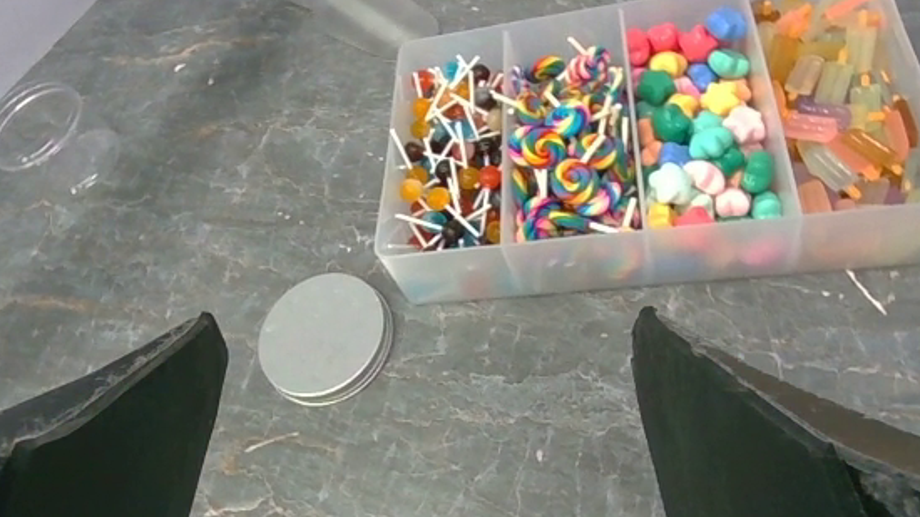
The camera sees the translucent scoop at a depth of 588 mm.
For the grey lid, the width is 82 mm.
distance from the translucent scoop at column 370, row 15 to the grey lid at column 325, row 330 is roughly 283 mm
